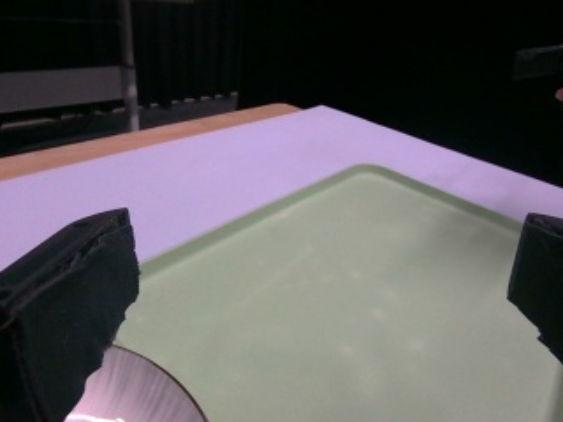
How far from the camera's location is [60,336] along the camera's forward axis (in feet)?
0.206

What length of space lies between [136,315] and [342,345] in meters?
0.136

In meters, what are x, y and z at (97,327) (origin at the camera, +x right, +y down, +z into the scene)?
(-0.035, 0.022, 0.073)

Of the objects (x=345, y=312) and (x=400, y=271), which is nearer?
(x=345, y=312)

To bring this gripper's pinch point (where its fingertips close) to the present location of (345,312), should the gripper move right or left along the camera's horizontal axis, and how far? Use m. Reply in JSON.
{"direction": "right", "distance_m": 0.035}

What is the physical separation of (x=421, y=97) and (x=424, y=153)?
14.42 inches

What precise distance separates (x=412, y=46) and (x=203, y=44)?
1904 mm

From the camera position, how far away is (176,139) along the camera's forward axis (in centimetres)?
51.6

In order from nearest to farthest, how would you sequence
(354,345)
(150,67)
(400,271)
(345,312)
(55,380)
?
(55,380) → (354,345) → (345,312) → (400,271) → (150,67)

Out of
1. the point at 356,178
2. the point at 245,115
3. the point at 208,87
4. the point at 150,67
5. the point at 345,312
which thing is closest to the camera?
the point at 345,312

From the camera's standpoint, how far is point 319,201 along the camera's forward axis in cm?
41.3

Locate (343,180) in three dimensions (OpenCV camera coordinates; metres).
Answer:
(0.076, -0.038, 0.464)

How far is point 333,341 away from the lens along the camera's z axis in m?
0.253

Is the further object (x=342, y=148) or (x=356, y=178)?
(x=342, y=148)

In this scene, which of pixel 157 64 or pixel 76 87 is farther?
pixel 157 64

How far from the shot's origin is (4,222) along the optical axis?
0.320 meters

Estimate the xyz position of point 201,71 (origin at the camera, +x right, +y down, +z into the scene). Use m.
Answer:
(-0.529, -0.926, 2.529)

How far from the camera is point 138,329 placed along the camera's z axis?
24.1cm

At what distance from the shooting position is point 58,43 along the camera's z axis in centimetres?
188.4

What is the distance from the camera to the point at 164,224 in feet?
1.139

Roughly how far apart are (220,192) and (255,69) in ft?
3.448

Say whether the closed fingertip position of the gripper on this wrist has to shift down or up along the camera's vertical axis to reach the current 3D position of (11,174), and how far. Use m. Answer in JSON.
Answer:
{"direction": "up", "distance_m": 0.047}

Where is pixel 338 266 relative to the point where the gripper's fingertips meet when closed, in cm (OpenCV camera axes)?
(3.7, 3.9, 20.7)

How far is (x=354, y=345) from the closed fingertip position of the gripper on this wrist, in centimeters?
16.5

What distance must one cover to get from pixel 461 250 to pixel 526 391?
150 mm

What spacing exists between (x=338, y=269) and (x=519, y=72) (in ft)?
0.821

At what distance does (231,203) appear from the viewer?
394mm
